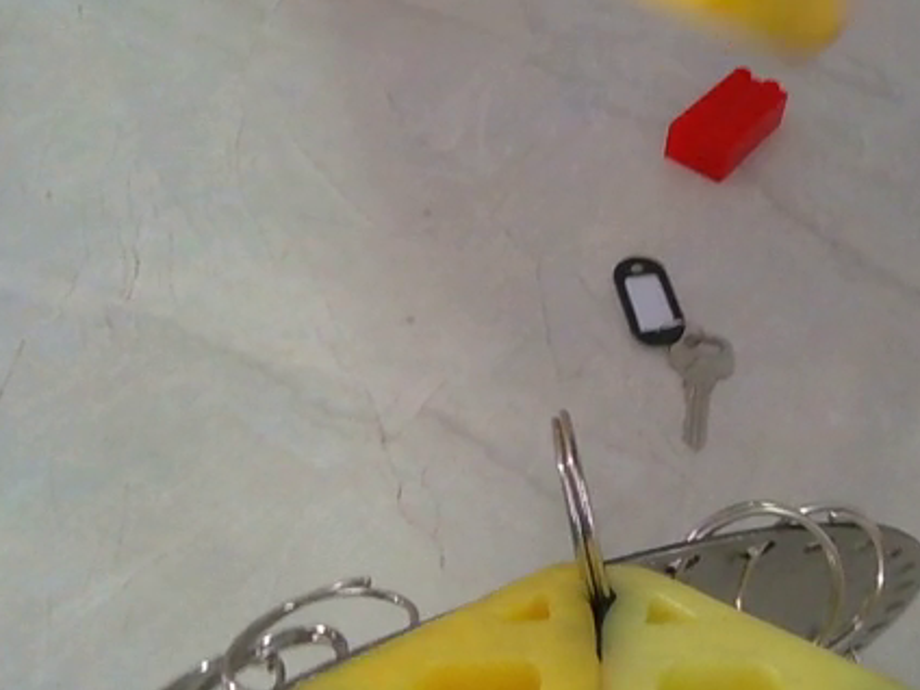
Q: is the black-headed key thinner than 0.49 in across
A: No.
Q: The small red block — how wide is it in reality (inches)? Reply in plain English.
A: The estimated width of the small red block is 1.4 in.
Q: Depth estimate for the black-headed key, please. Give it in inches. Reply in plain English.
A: In camera coordinates, the black-headed key has a depth of 13.1 in.
